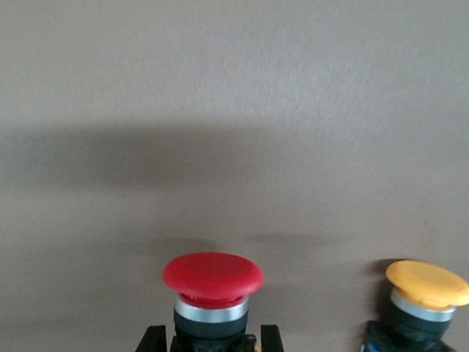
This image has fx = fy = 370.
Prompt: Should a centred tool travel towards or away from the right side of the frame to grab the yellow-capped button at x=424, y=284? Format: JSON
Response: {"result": "towards"}

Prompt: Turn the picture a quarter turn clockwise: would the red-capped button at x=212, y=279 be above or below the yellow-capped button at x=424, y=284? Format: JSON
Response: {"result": "above"}

